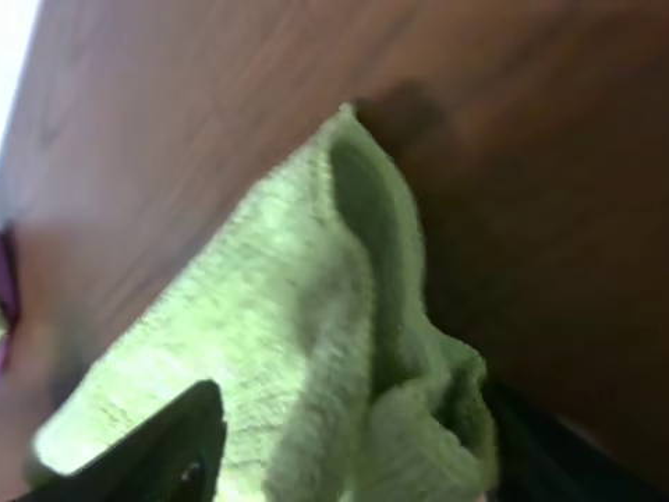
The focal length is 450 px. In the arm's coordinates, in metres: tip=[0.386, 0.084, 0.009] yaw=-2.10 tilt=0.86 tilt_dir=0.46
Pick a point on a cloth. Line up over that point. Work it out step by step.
Cloth: at (286, 320)
Going straight down, the gripper lands at: (344, 415)
Gap right in the picture: about -0.020 m
Gap up in the picture: about 0.018 m
Picture right, in the arm's axes = (cos(yaw), sin(yaw)) = (cos(-2.10), sin(-2.10)) = (-0.505, -0.863)
Picture up, in the arm's axes = (-sin(yaw), cos(yaw)) = (0.863, -0.505)
Move = gap right * picture right + gap up * picture up = -0.020 * (-0.505, -0.863) + 0.018 * (0.863, -0.505) = (0.026, 0.008) m
New position = tip + move = (0.386, 0.084) + (0.026, 0.008) = (0.412, 0.092) m
Distance to move = sqrt(0.026^2 + 0.008^2) = 0.027 m
Lined up before moving (within 0.02 m)? 0.027 >= 0.02, so no
